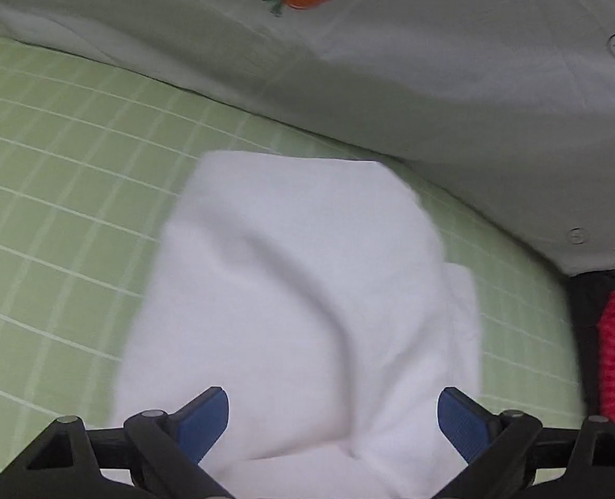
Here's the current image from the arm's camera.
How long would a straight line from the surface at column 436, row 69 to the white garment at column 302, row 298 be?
approximately 23.6 cm
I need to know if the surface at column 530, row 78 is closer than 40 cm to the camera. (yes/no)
yes
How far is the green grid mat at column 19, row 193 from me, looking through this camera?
approximately 24.0 cm
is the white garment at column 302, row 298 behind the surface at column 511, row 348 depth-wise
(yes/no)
no
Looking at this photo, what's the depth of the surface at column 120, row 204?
approximately 27.2 cm
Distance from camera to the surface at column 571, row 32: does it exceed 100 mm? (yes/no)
yes
